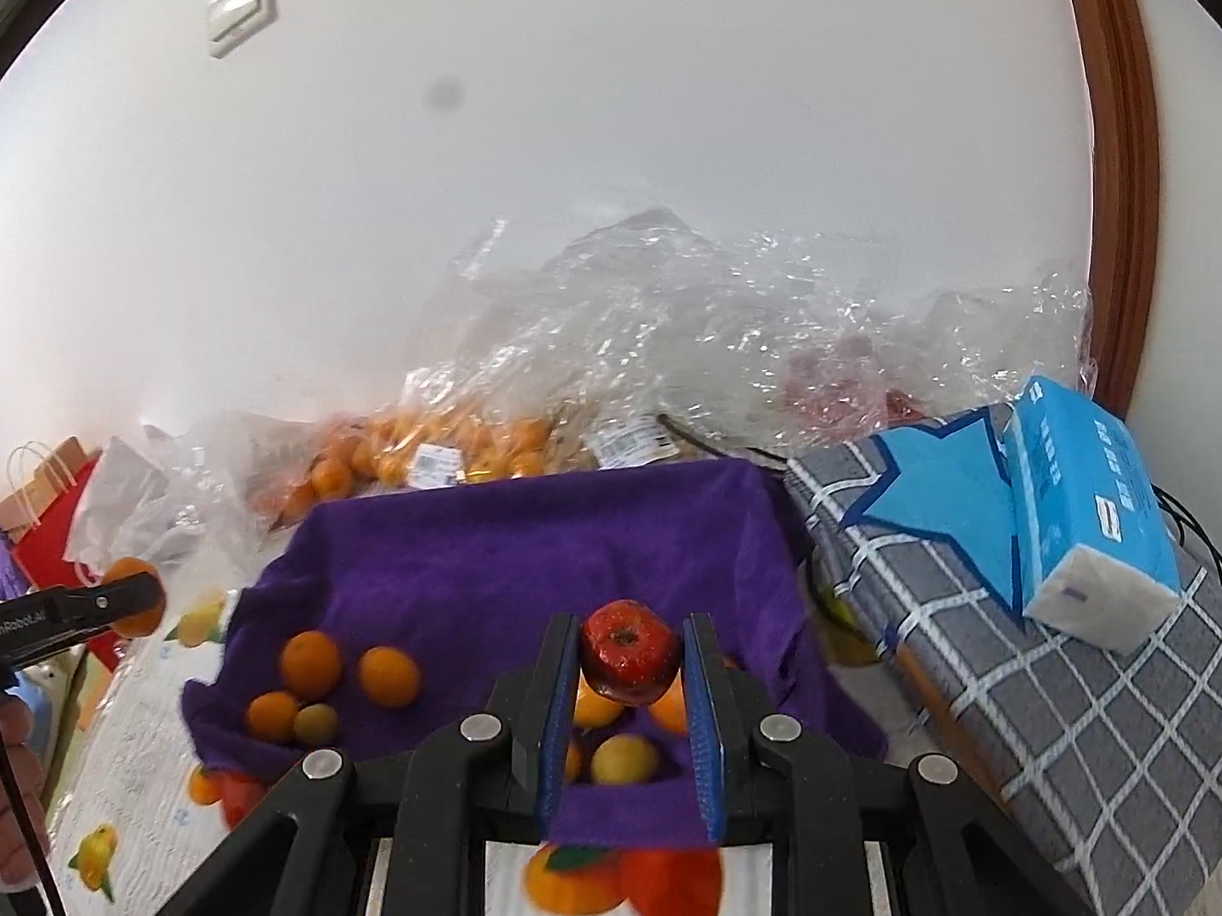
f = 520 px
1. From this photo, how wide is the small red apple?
~2.4 cm
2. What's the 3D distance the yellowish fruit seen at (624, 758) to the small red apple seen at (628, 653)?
~11.2 cm
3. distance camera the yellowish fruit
~19.3 cm
